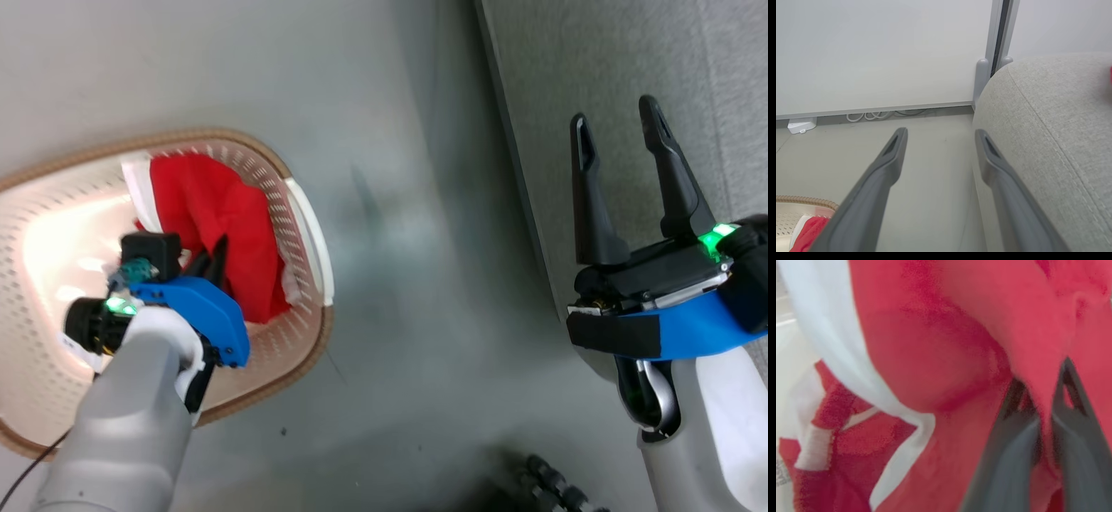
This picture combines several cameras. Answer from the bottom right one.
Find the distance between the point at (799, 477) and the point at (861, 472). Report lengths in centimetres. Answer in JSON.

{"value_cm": 3}

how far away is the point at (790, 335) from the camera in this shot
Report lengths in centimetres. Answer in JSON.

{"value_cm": 22}

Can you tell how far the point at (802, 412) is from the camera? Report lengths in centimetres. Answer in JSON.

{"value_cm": 22}

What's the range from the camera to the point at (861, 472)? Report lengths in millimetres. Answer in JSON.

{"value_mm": 210}

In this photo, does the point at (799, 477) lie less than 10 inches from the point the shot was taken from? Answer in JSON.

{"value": true}

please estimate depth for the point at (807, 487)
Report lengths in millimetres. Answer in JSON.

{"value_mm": 208}

